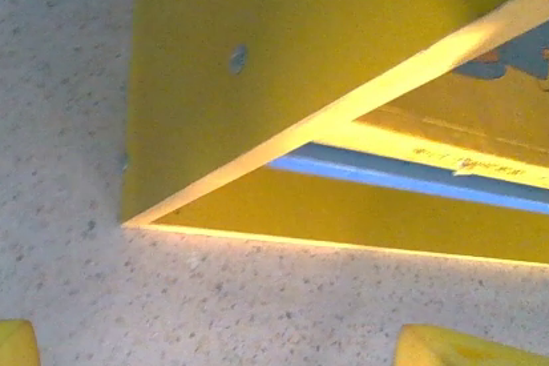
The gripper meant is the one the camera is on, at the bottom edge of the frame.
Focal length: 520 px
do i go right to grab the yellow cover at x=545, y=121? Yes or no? yes
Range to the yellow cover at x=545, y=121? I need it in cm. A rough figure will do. 20 centimetres
